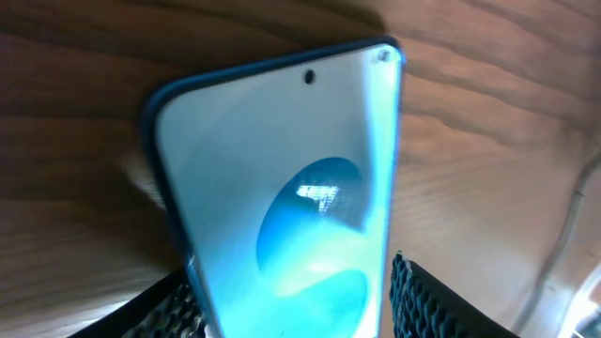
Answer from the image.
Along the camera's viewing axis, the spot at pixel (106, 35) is 6.0 cm out.
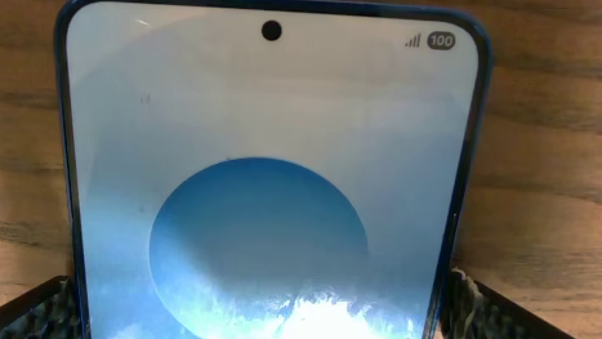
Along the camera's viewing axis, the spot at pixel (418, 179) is 8.0 cm out.
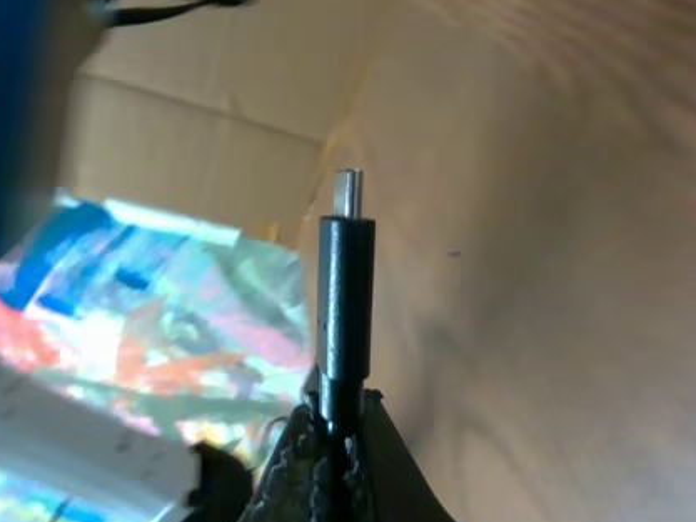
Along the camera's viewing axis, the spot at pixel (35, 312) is 98.7 cm out.
